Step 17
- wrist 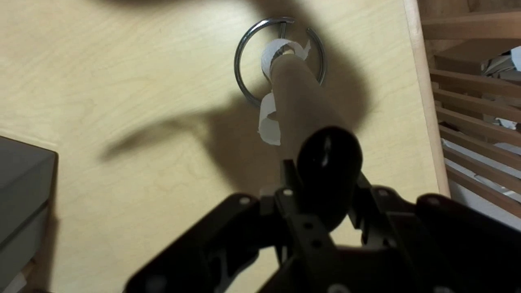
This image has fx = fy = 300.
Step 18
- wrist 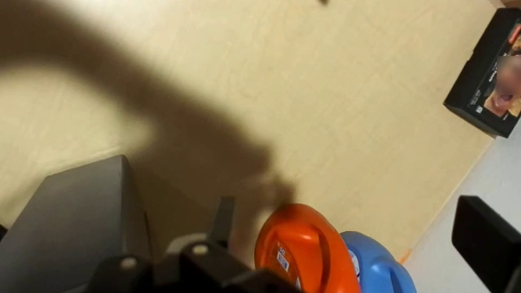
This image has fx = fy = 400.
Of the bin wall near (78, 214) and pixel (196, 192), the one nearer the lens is the bin wall near (78, 214).
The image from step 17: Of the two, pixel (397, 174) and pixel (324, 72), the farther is pixel (397, 174).
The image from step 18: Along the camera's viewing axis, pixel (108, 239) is 35.6 cm out.
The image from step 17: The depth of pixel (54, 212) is 52.2 cm.
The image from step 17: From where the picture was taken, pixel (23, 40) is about 41.6 cm away.
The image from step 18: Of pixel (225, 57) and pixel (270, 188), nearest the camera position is pixel (225, 57).
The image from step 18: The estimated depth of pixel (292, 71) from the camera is 67.0 cm.
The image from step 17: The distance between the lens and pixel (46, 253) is 55.6 cm.
